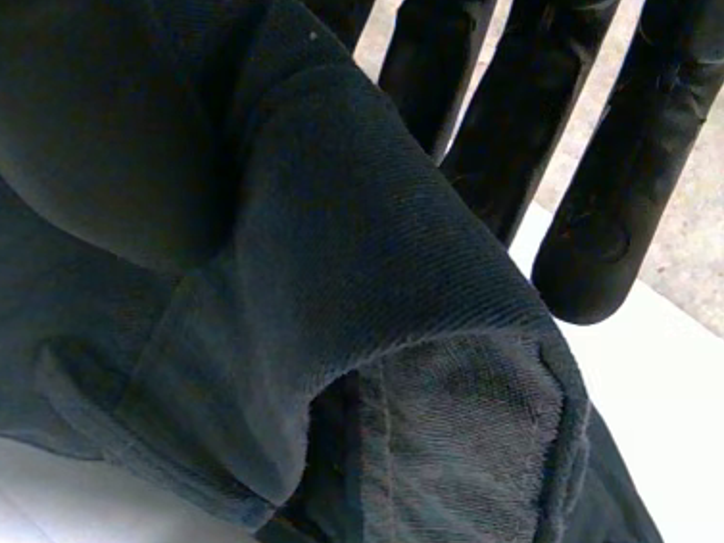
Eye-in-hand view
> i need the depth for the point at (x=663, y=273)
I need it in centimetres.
Roughly 66.5 cm
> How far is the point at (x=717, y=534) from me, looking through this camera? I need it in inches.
Roughly 16.4 in
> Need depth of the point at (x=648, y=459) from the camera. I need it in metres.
Roughly 0.440 m
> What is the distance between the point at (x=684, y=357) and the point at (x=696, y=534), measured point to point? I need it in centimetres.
Roughly 20.9 cm
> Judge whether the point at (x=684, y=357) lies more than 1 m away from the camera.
No
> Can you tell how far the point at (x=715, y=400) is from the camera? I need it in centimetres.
Roughly 55.5 cm
